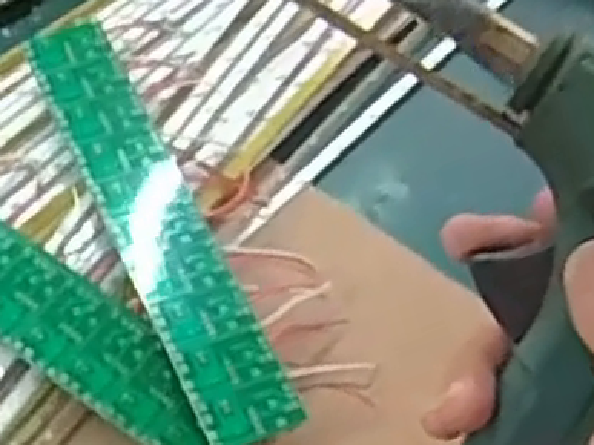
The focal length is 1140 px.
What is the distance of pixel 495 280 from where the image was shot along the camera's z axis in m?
0.326

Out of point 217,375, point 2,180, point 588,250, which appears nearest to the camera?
point 588,250

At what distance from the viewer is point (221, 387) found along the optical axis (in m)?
0.397

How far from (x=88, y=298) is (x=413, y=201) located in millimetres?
151

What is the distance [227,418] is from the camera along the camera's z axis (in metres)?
0.392

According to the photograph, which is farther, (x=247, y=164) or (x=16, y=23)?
(x=16, y=23)

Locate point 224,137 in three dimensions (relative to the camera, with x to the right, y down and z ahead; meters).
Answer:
(-0.031, -0.036, 0.484)

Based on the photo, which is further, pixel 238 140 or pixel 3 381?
pixel 238 140

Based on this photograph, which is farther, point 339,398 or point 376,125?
point 376,125

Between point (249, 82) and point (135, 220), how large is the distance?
99mm

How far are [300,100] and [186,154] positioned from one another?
0.203ft

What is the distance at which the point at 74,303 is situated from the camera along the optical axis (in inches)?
16.50

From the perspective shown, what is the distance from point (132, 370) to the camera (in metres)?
0.411

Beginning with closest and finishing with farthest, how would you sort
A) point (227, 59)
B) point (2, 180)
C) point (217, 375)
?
point (217, 375), point (2, 180), point (227, 59)

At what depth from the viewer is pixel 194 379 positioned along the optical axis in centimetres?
39.8

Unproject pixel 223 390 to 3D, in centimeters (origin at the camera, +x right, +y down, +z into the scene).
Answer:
(-2.6, 5.9, 39.7)

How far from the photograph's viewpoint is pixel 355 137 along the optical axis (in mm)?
510

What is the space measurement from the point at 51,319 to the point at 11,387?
0.094ft

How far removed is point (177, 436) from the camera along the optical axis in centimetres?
40.1

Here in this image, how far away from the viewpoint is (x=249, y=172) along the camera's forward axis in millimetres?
481

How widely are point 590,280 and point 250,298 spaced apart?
0.161 m

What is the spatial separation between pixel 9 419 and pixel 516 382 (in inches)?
7.43

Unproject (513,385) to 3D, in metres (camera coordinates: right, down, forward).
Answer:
(0.061, 0.046, 0.322)
